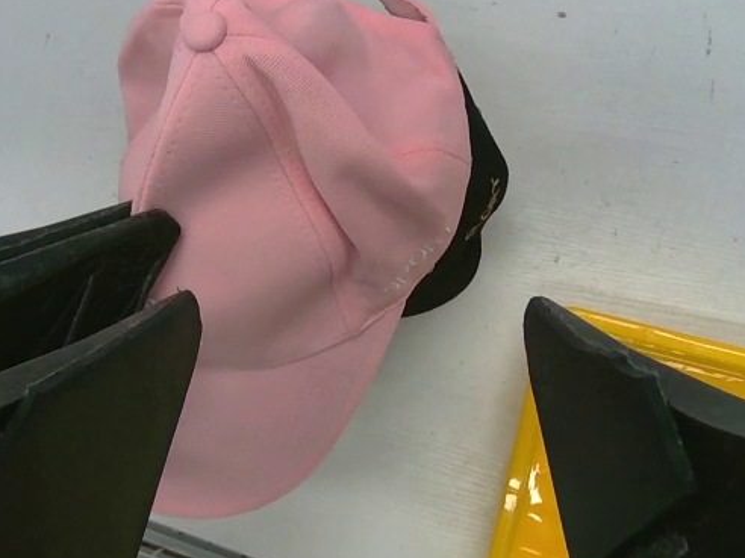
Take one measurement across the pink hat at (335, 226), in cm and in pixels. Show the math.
True size ~ 12.0 cm
Endpoints: (179, 244), (459, 213)
Apparent size = sqrt((459 - 179)**2 + (244 - 213)**2) = 282 px
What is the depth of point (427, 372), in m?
0.464
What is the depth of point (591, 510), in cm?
10.4
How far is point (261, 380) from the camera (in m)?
0.272
